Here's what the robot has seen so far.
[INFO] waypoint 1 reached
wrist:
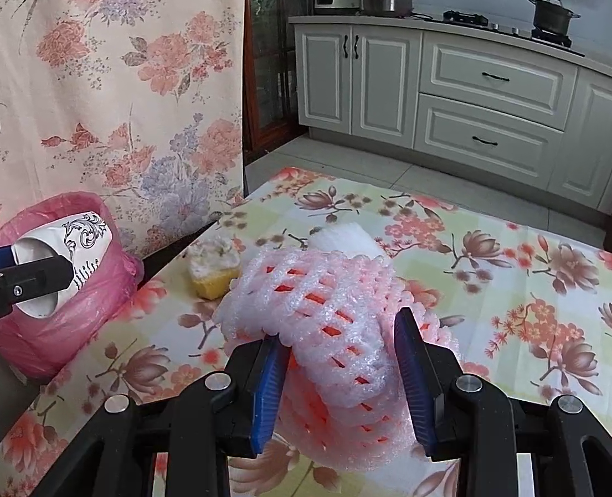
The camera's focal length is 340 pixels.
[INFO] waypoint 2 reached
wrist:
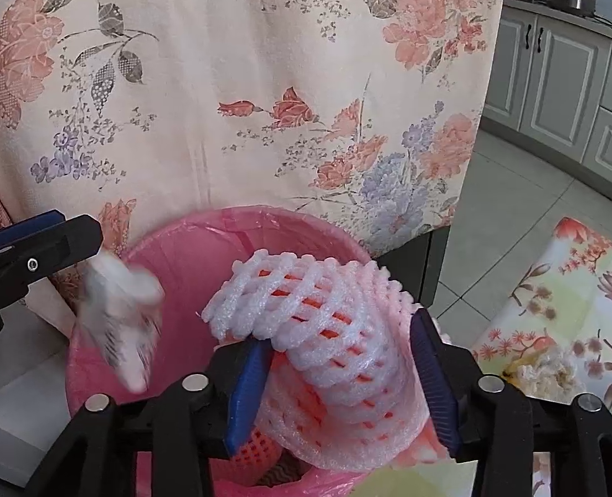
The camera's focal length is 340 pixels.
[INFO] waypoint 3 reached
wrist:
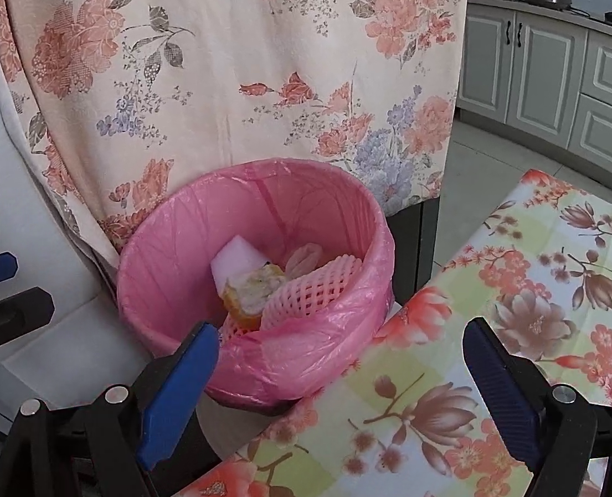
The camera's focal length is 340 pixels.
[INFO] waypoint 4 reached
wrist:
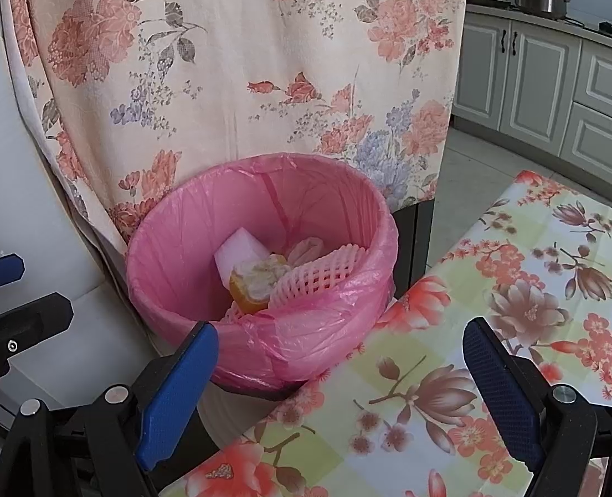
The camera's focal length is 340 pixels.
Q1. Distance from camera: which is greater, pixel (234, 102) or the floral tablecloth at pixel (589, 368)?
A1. pixel (234, 102)

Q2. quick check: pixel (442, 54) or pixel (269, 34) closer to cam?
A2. pixel (269, 34)

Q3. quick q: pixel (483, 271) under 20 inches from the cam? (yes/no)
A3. yes

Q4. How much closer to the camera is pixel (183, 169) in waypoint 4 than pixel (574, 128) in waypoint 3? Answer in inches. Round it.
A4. 32 inches

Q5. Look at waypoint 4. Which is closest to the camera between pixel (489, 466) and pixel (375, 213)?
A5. pixel (489, 466)

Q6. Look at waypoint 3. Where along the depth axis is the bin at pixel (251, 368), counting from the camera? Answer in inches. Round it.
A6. 8 inches

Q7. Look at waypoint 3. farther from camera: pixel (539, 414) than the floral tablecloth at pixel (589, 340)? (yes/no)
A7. no

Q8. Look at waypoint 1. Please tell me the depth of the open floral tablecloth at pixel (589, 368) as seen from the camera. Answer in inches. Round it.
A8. 9 inches

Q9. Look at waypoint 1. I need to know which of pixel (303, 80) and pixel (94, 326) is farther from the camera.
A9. pixel (303, 80)

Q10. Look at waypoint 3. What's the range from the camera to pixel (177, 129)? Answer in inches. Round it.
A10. 14 inches

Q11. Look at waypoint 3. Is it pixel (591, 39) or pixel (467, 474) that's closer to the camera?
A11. pixel (467, 474)

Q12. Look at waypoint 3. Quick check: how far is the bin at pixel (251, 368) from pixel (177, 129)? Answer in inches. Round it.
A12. 11 inches

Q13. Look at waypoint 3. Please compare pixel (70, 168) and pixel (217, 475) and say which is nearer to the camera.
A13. pixel (217, 475)

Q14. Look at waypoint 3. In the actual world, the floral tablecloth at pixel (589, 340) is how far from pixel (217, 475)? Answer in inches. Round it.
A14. 13 inches

